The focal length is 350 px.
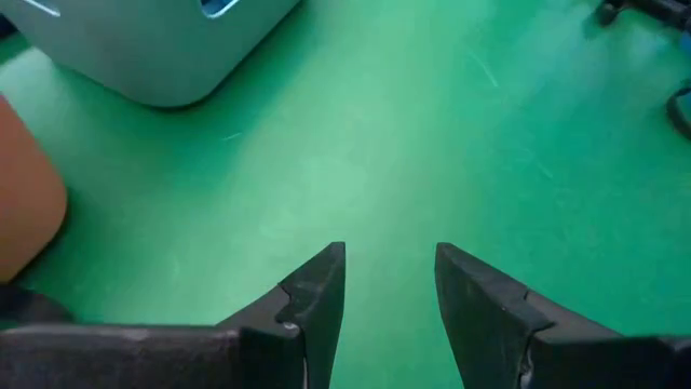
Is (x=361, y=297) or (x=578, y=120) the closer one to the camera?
(x=361, y=297)

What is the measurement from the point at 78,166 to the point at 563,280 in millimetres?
367

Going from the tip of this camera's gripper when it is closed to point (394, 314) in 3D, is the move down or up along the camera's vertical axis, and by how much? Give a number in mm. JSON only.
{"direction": "down", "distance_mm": 60}

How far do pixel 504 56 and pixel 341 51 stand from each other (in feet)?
0.600

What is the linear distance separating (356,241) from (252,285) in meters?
0.078

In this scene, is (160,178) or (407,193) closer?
(160,178)

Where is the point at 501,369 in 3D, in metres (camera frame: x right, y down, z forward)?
(0.029, 0.032, 0.065)

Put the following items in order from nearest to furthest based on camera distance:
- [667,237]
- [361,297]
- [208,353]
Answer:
[208,353]
[361,297]
[667,237]

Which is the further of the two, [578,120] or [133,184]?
[578,120]

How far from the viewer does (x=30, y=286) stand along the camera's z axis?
0.665 feet

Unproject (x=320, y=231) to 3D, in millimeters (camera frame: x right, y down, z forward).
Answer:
(-20, 24, 252)

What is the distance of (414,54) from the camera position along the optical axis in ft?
1.157

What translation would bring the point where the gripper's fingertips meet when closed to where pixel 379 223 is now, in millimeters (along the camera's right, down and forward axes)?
(13, 0, 155)

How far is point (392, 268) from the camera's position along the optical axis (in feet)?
0.823

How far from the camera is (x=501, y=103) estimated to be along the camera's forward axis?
0.347 meters

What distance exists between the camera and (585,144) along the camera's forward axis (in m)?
0.345

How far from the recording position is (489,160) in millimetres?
312

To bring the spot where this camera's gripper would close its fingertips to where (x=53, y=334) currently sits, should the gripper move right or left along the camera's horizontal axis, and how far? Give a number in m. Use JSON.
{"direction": "left", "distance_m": 0.040}

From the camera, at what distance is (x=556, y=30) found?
41.9 centimetres

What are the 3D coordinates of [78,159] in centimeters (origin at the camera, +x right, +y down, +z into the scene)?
(-18.8, -2.7, 24.1)

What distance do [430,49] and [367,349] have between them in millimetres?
296

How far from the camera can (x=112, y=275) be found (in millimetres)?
214

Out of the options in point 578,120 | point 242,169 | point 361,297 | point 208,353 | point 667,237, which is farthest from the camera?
point 578,120

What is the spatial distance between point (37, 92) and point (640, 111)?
56.9 cm

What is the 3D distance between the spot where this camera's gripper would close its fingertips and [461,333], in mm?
34

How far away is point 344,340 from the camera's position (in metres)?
0.224

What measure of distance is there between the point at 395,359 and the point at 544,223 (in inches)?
6.83
